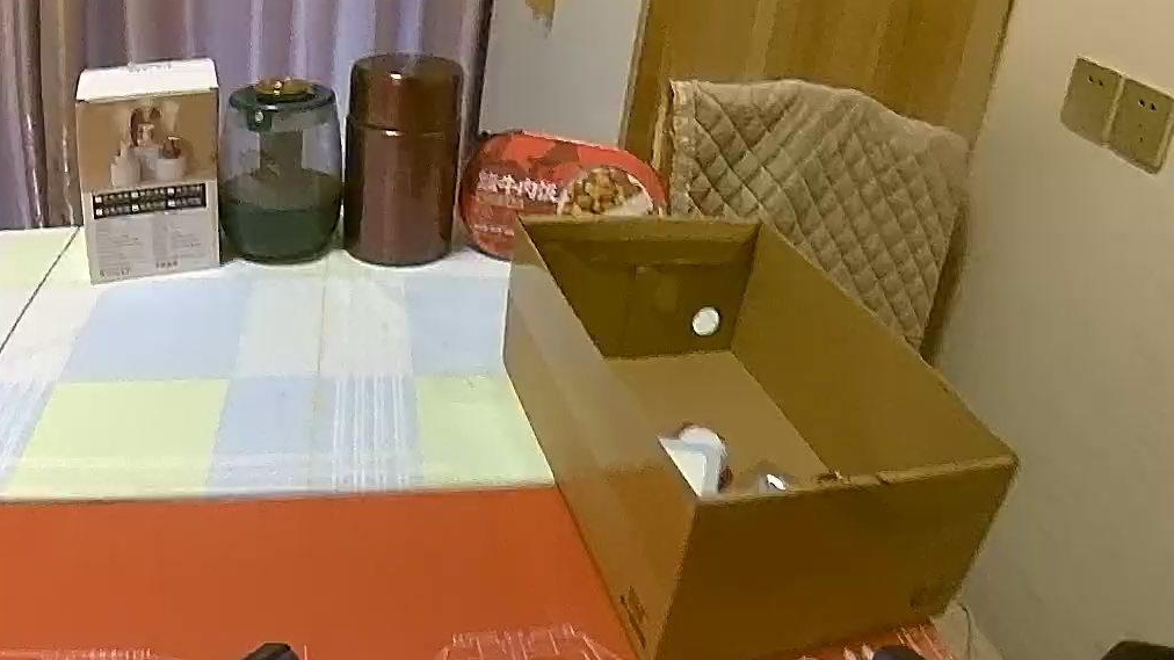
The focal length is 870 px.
Q: How far should the plain brown cardboard box at [805, 387] move left/right, up/down and forward/back, in the camera's frame, to reach where the beige quilted cover at [856, 183] is?
(A) 5.8 in left / 10.4 in up / 11.9 in forward
(B) 5.8 in right / 10.4 in down / 11.9 in forward
(C) 5.8 in left / 10.4 in down / 11.9 in forward
(D) 5.8 in right / 10.4 in up / 11.9 in forward
A: D
Q: I need to know whether the plain brown cardboard box at [805, 387] is narrow enough for fingers that open to 7 in. Is it?
(A) No
(B) Yes
A: A
